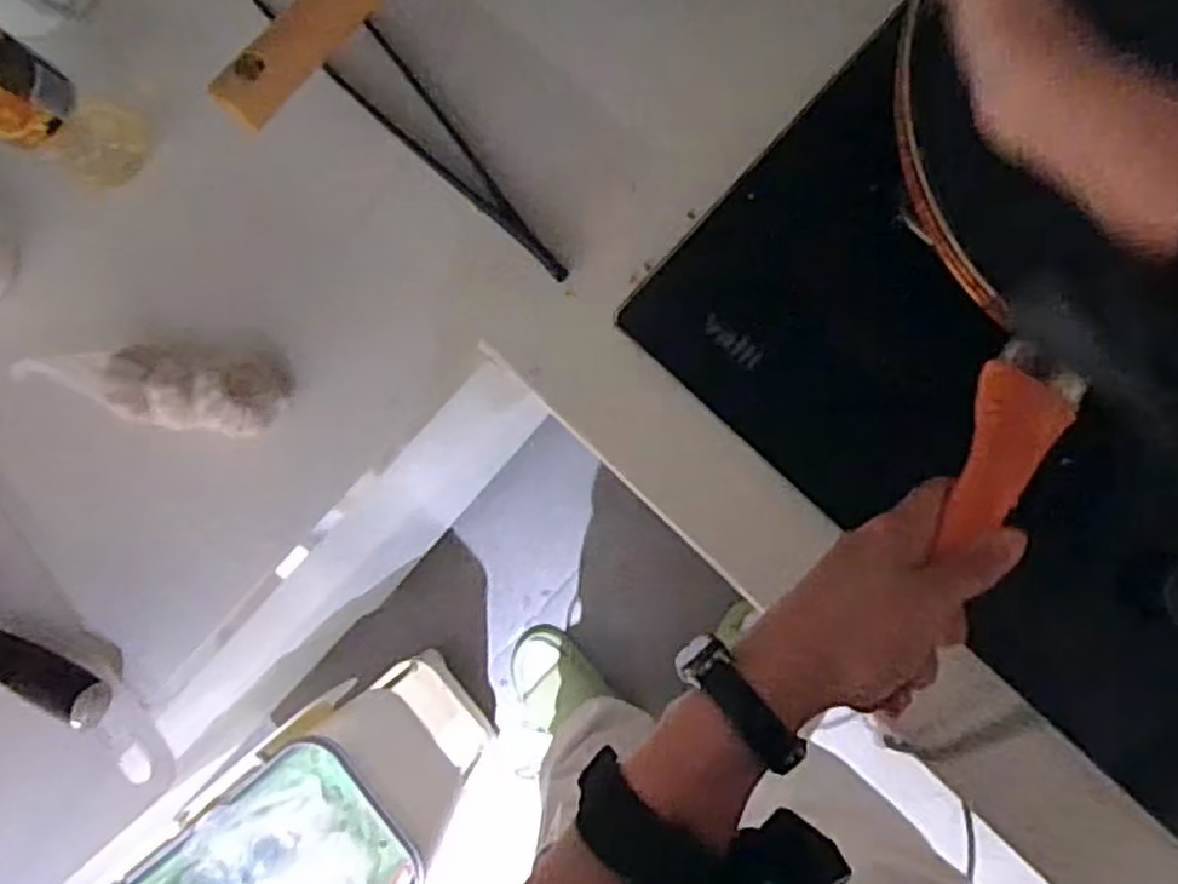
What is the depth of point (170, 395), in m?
0.539
